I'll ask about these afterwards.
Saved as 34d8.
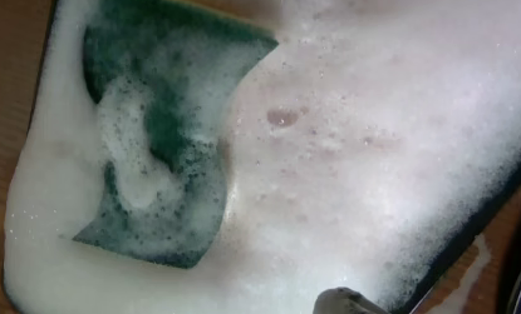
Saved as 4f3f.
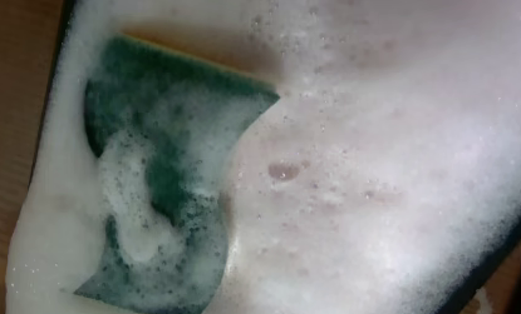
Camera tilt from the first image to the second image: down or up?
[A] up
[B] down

A

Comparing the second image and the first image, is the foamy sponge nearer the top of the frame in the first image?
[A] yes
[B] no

A

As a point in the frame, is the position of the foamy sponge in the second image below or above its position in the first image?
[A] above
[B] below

B

